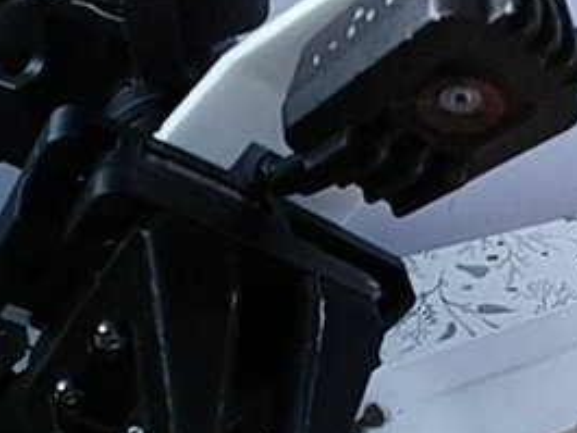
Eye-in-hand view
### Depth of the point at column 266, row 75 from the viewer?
14.9 centimetres

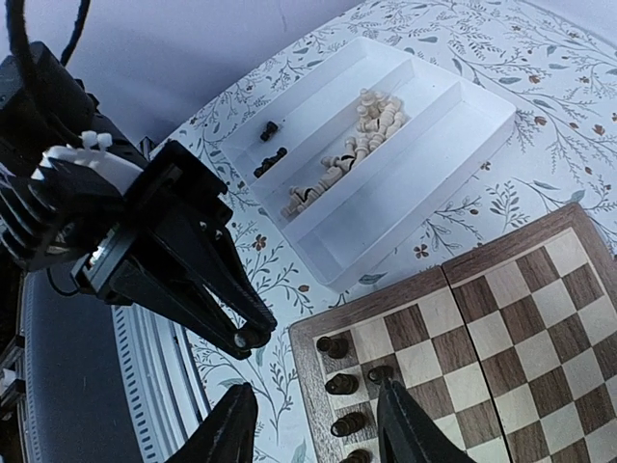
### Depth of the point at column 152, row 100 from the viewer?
57.4 centimetres

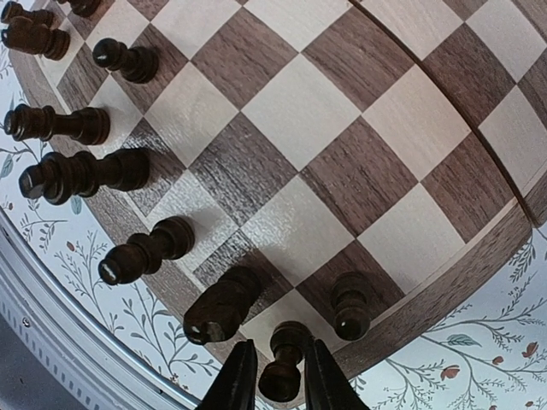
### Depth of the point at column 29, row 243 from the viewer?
17.2 centimetres

